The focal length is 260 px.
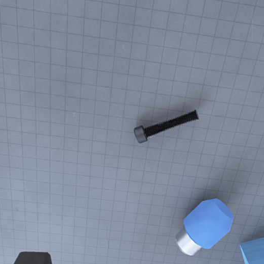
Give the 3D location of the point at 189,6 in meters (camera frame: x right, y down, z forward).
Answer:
(0.027, -0.060, 0.125)

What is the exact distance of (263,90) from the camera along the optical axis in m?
0.14

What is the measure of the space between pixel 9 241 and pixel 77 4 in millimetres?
159

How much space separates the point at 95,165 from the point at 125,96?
4.6cm

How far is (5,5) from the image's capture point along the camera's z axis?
0.421 feet

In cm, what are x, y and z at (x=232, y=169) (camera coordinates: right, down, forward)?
(6.1, 2.3, 15.8)

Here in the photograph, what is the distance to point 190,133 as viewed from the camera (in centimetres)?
15.0

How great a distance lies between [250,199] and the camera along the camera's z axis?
166 millimetres

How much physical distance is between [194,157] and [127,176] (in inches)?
1.66

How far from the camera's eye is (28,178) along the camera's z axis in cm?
16.5

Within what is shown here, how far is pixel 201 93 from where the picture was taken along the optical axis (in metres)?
0.14

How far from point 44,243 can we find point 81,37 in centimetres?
13.9

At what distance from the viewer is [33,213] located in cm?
17.5

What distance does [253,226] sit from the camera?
17.4 cm

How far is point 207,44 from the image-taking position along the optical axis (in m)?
0.13

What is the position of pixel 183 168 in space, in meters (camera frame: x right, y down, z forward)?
(0.031, 0.022, 0.159)

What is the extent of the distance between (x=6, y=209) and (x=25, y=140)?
0.05m
